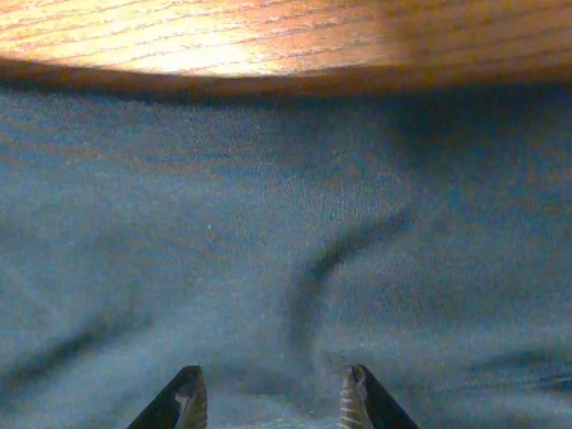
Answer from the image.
Determine if the black cloth at pixel [485, 240] is positioned left of the end effector.
a) No b) Yes
a

